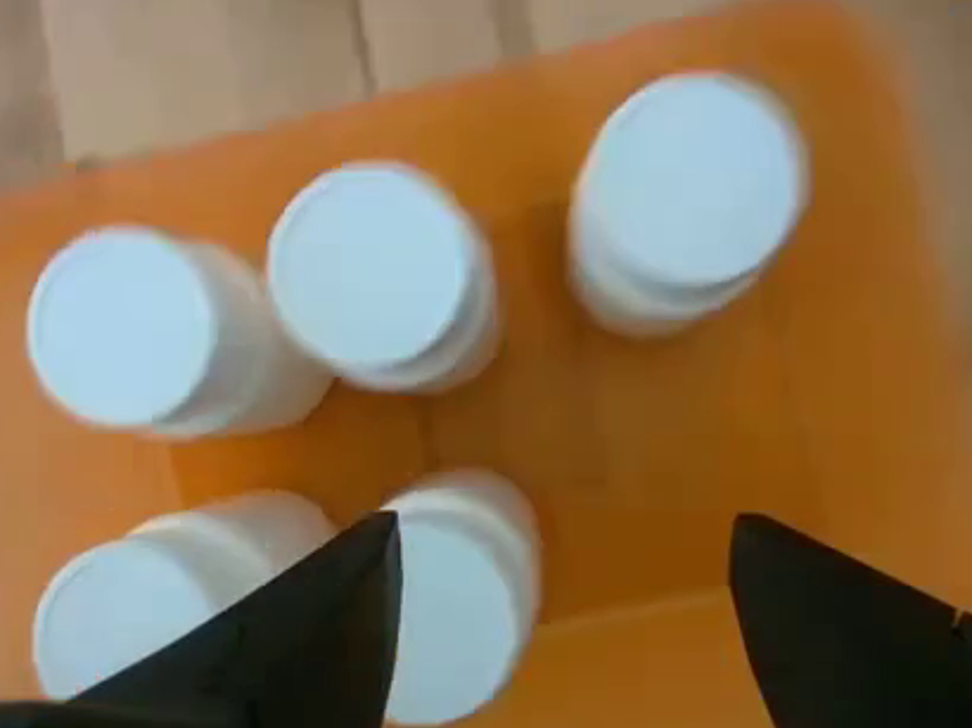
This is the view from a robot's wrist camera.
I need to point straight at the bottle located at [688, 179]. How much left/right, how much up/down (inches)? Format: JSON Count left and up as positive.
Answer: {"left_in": -0.8, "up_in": 1.9}
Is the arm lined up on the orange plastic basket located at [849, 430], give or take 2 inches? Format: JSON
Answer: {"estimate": false}
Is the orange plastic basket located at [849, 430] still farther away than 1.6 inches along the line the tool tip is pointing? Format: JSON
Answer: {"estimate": true}
